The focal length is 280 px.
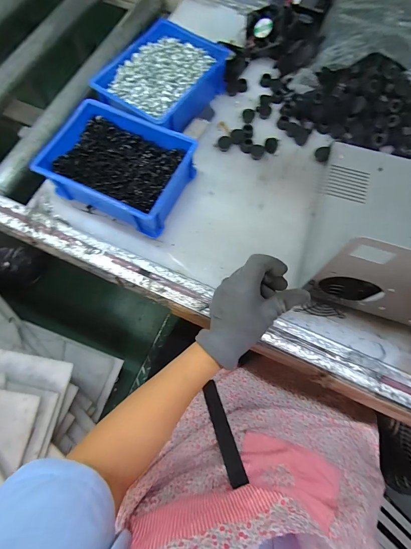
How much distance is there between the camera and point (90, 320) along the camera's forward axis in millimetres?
1503

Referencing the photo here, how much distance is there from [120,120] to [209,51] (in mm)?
204

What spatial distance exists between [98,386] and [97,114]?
2.567 feet

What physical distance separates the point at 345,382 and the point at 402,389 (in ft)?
0.227

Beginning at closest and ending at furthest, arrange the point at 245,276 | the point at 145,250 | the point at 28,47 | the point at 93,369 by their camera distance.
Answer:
the point at 245,276
the point at 145,250
the point at 28,47
the point at 93,369

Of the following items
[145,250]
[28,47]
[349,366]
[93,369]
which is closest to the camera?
[349,366]

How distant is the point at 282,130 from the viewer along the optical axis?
19.42 inches

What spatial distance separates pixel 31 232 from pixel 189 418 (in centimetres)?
36.6

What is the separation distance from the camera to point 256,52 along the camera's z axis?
0.520 metres

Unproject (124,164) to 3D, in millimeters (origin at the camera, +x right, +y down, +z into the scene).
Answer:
(-121, -164, 426)

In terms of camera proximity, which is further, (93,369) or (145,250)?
(93,369)

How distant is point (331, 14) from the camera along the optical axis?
507 mm

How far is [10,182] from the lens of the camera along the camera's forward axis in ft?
1.612

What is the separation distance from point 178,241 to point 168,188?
0.078 metres

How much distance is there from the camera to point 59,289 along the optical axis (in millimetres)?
1334

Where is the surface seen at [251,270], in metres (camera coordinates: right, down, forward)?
(0.052, -0.004, 0.325)

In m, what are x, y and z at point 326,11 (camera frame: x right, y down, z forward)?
(0.221, -0.483, 0.522)

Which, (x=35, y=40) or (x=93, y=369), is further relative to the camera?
(x=93, y=369)

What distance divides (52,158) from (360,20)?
52.9cm

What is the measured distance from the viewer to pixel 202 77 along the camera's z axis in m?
0.459

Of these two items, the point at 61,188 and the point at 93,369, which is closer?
the point at 61,188

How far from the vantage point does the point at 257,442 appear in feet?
1.368

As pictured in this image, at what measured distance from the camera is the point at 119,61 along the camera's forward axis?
1.522 feet
